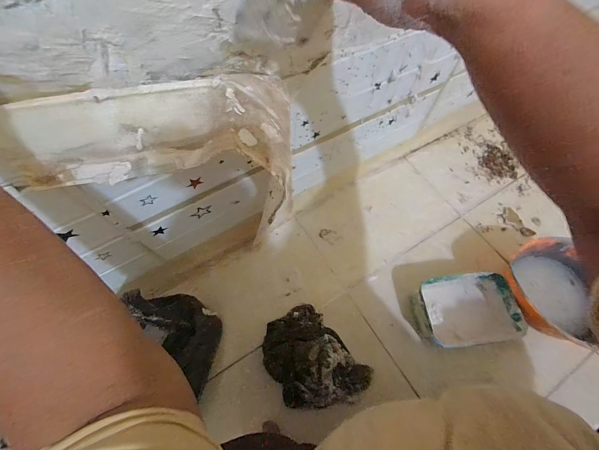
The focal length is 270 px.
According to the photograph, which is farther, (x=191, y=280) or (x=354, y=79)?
(x=191, y=280)

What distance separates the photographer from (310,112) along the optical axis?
1.483 ft

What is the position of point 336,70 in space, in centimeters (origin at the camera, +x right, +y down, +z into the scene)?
(5.5, -23.1, 40.3)

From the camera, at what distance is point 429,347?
606mm

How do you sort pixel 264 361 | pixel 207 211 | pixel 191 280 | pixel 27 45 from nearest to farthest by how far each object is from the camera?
pixel 27 45 → pixel 207 211 → pixel 264 361 → pixel 191 280

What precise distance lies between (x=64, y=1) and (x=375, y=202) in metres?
0.710

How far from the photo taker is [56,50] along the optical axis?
0.717 feet

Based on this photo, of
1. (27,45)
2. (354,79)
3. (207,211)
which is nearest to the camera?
(27,45)

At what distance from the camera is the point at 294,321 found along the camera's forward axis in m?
0.612

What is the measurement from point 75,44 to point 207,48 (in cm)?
11.2

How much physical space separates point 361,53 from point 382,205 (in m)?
0.451

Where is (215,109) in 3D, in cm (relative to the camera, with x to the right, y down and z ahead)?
(-8.4, -11.5, 26.8)

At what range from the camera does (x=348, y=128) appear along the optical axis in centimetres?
54.9

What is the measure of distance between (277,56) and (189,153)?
0.171m

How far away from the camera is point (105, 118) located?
24.3cm

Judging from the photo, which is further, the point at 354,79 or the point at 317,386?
the point at 317,386

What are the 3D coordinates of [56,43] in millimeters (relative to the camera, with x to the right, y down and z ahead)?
(-194, -144, 215)

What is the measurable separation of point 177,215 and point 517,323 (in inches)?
28.78

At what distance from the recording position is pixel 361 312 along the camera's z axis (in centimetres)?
64.9

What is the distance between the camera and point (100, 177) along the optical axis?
0.269m

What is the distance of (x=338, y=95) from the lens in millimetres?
450

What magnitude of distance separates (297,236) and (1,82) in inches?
22.81

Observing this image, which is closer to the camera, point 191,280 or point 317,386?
point 317,386
